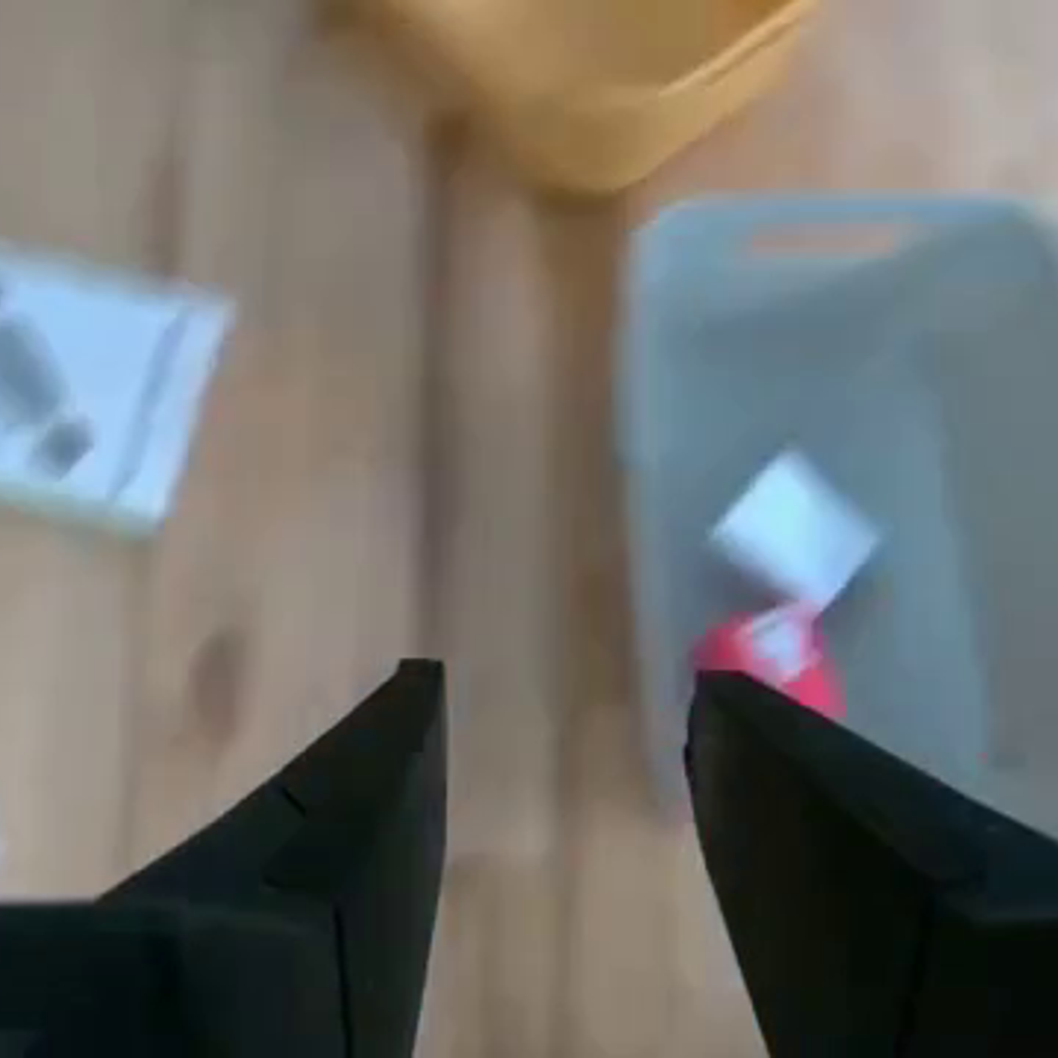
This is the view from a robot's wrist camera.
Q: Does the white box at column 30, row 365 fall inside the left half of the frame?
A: Yes.
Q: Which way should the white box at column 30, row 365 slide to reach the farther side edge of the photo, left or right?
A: Right.
